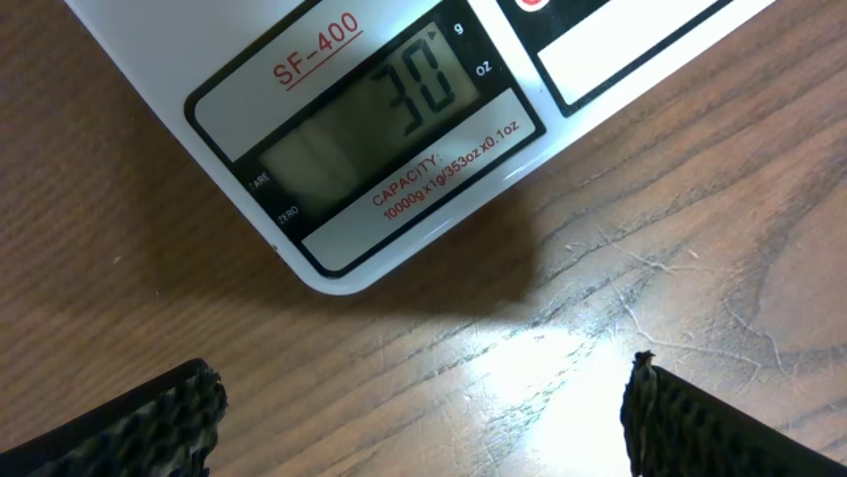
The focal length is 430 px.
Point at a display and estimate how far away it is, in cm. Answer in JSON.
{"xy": [416, 90], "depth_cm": 10.1}
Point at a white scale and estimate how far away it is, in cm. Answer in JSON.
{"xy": [363, 111], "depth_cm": 10.2}
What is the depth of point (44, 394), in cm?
13.7
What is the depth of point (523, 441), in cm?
14.0
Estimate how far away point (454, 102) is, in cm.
10.3
